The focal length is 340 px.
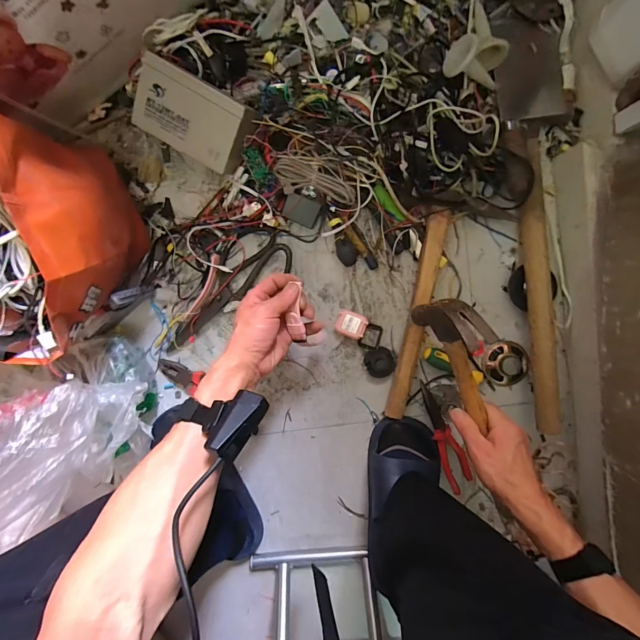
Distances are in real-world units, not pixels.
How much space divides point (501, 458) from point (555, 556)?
9.8 centimetres

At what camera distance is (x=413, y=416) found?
572 millimetres

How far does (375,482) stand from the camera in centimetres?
53.9

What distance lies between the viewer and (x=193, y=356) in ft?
1.928

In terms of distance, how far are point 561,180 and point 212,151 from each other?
52.1 centimetres

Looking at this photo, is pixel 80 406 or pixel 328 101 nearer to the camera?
pixel 80 406

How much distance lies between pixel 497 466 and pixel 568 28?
0.625 meters

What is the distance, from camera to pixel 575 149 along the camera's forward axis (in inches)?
18.97

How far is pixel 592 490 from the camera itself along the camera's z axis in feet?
1.780

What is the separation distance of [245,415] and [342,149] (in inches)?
15.96

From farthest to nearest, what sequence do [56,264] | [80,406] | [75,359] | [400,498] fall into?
[75,359] → [400,498] → [80,406] → [56,264]

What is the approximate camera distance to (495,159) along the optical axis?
520 mm

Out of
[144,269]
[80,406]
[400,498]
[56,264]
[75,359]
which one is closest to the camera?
[56,264]

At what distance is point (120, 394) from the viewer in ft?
1.519

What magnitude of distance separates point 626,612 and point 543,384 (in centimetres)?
26.4

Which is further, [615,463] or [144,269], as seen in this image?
[144,269]

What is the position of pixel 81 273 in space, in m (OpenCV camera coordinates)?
(-0.283, -0.055, 0.408)

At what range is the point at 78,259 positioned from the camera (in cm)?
40.4

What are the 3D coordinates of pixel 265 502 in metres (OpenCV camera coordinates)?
(-0.096, 0.322, 0.607)

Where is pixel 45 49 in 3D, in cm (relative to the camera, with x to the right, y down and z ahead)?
(-33.3, -32.8, 41.8)

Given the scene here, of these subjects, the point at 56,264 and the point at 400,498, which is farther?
the point at 400,498

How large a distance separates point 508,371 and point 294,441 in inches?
14.50

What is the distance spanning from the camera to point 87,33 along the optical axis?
428mm
